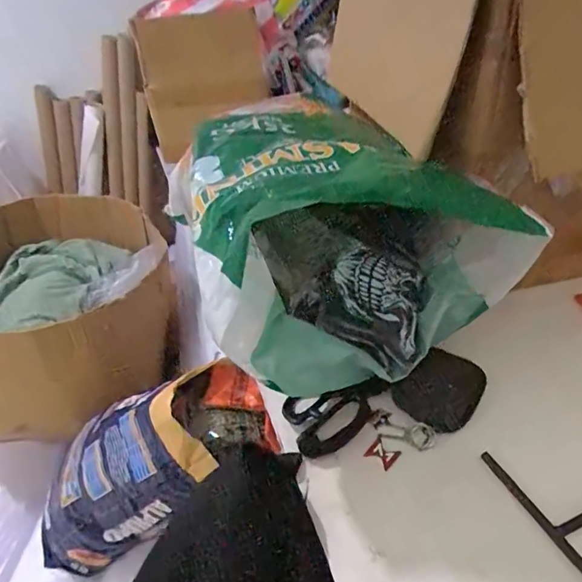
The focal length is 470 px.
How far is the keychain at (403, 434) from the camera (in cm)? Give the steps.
Opposite edges: (371, 422), (434, 444)
Actual span ≈ 7.2 cm
Span in the image = √((434 - 371)² + (444 - 422)²) = 67 px
Distance = focal length · actual span / span in the image = 470 · 7.2 / 67 = 50.5 cm
